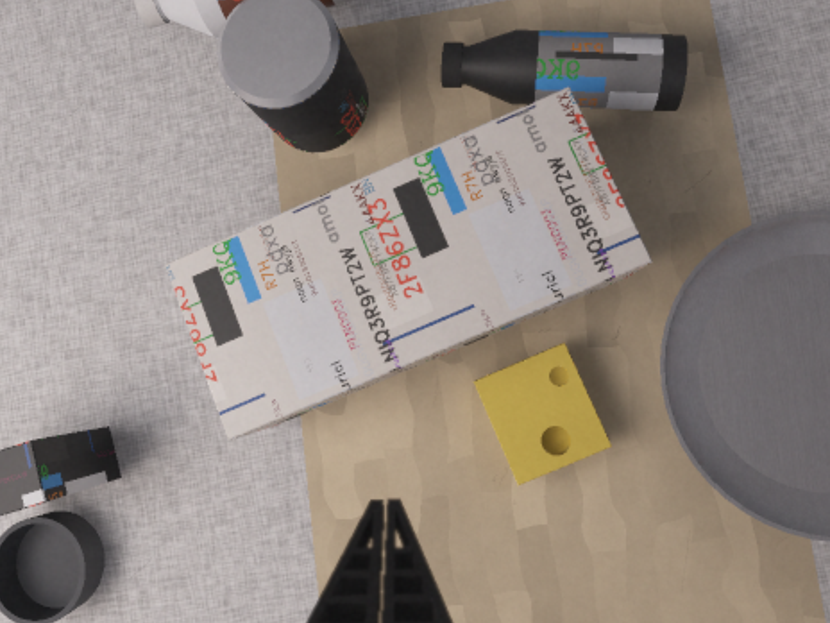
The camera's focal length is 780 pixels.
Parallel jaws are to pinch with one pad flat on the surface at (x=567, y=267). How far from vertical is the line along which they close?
0°

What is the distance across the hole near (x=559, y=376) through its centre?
0.5 inches

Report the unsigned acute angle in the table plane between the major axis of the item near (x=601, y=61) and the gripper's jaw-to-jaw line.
6°

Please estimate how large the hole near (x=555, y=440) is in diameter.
0.7 inches

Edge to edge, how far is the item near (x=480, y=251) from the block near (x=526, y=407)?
0.9 inches

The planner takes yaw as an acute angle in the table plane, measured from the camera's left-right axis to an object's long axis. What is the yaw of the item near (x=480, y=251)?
23°

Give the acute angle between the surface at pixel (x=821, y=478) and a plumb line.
90°

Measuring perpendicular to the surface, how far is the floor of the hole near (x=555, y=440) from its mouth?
0.4 inches

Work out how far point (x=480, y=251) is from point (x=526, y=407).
4.5 inches

